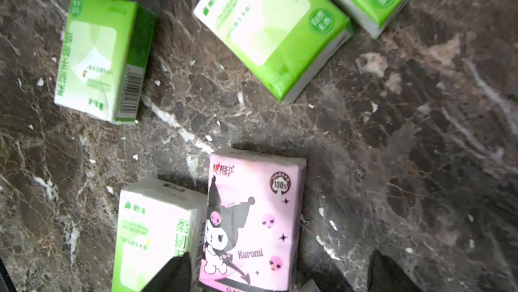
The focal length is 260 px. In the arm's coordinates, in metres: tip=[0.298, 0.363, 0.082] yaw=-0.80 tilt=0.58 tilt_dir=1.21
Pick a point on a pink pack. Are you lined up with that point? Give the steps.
Pink pack: pixel (250, 229)
Where the gripper would land: (303, 220)
Offset right in the image ≈ -0.027 m
Offset up in the image ≈ -0.003 m
Image right, in the arm's axes = (cos(yaw), sin(yaw)) = (cos(-0.80), sin(-0.80)) = (0.697, -0.717)
Image up, in the arm's axes = (-sin(yaw), cos(yaw)) = (0.717, 0.697)
Move = offset right × image right + offset up × image up = -0.027 × (0.697, -0.717) + (-0.003) × (0.717, 0.697) = (-0.021, 0.017) m
Goal = tip + move = (0.298, 0.363) + (-0.021, 0.017) = (0.277, 0.380) m
Length of the move = √((-0.021)² + 0.017²) = 0.027 m
Lined up (within 0.02 m)? 0.027 ≥ 0.02, so no
